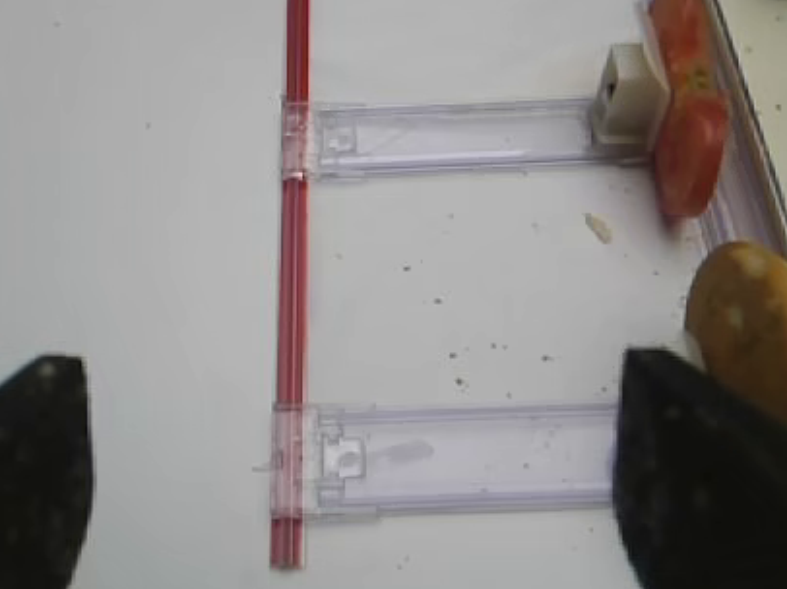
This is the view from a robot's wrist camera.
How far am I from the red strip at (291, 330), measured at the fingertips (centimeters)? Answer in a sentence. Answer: From the fingertips, the distance to the red strip at (291, 330) comes to 24.0 cm.
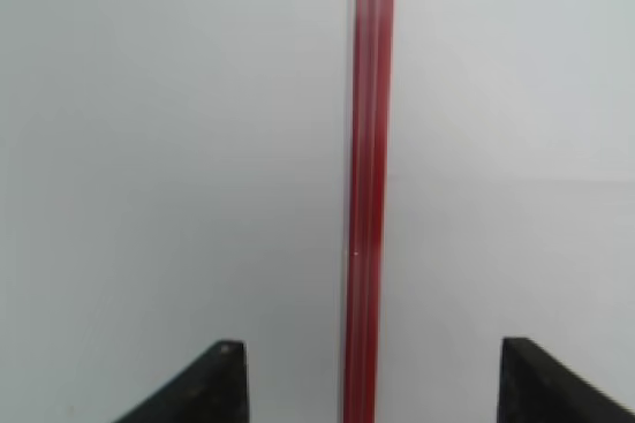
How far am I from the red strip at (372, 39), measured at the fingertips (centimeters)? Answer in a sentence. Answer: From the fingertips, the distance to the red strip at (372, 39) comes to 9.2 cm.
